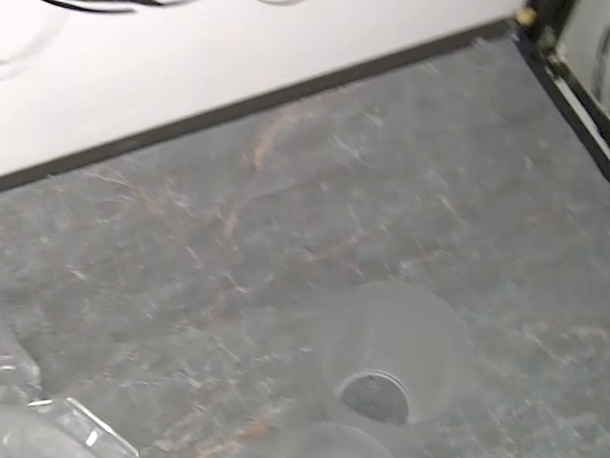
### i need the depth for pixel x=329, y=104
53 cm.

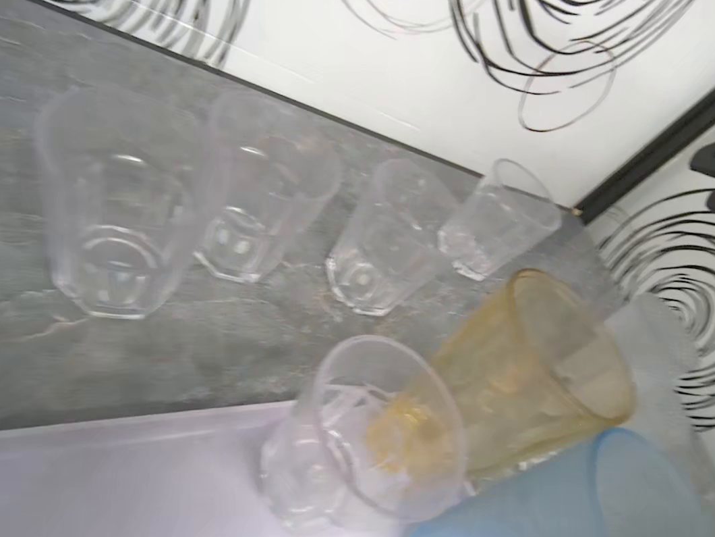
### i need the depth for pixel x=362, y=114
57 cm.

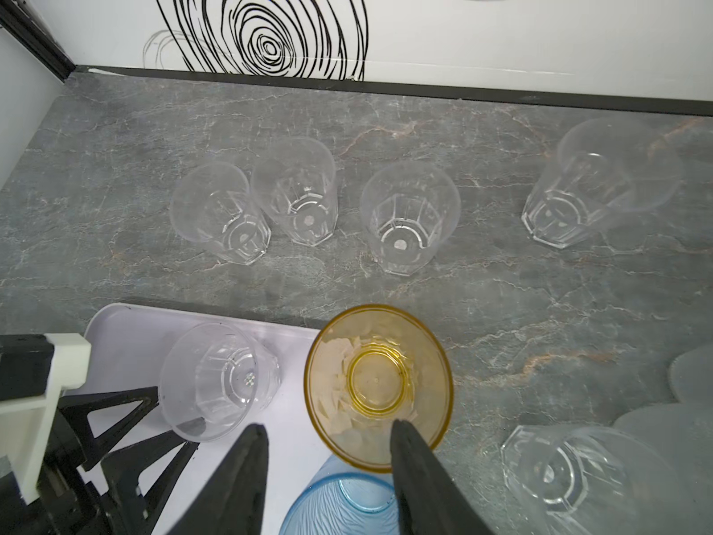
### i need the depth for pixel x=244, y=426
30 cm.

